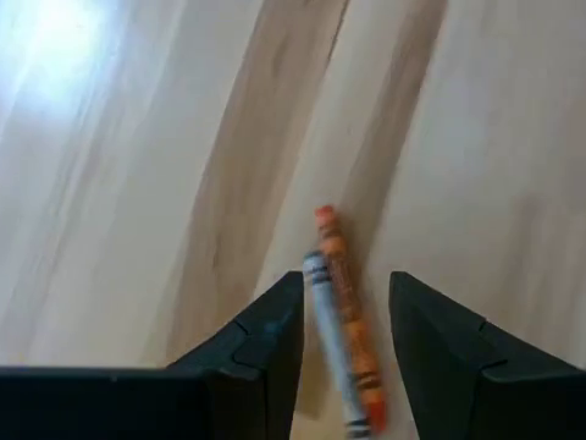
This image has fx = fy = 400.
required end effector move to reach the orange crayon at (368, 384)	right: 11 mm / down: 61 mm / forward: 32 mm
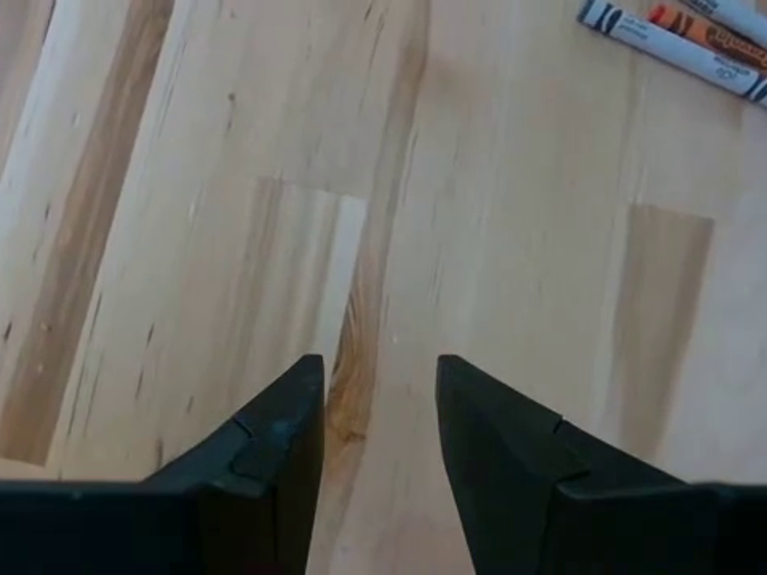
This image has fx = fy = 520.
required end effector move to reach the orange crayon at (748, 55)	right: 142 mm / up: 73 mm / forward: 114 mm
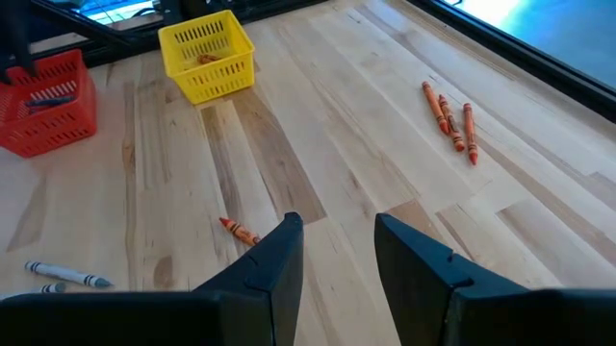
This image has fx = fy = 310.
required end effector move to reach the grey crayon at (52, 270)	left: 246 mm / down: 124 mm / forward: 132 mm
